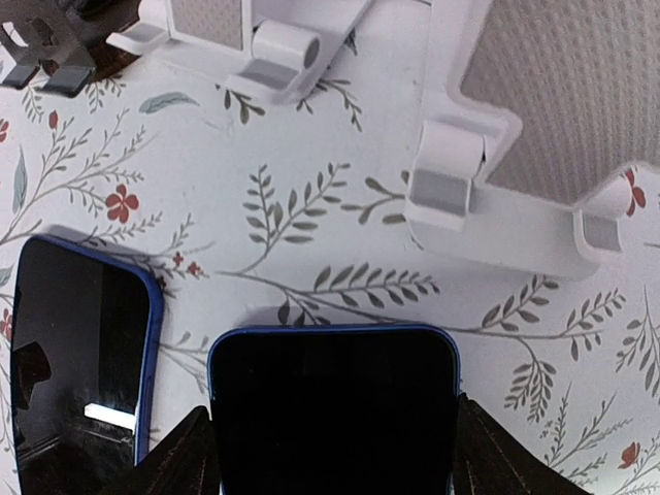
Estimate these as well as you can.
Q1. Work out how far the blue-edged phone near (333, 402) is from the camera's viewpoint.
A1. around 89 millimeters

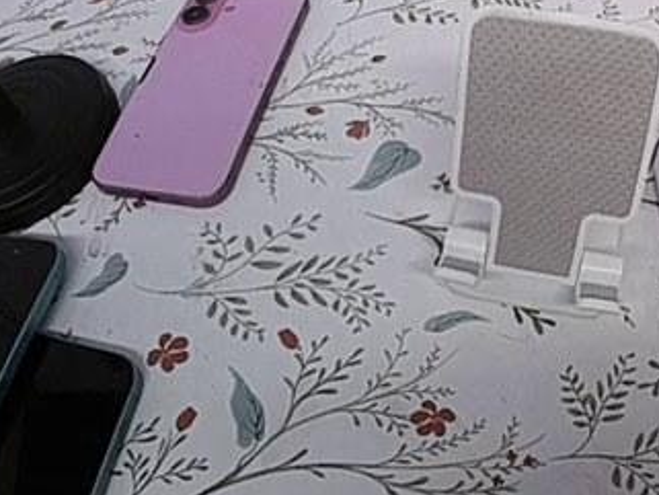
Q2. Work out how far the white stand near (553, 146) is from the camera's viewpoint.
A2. around 217 millimeters

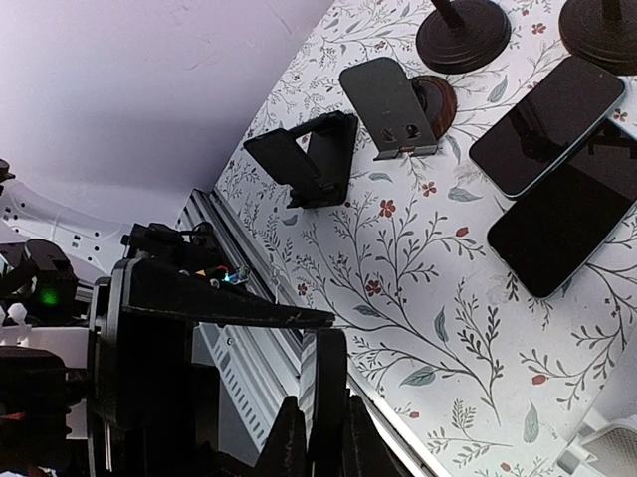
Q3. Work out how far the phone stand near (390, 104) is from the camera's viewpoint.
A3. around 284 millimeters

